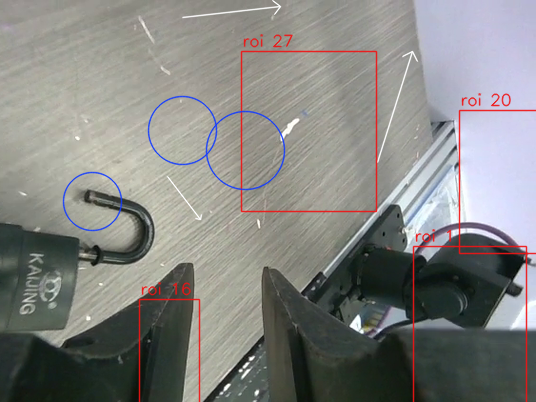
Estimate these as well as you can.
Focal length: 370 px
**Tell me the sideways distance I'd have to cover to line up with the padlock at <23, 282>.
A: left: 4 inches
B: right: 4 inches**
A

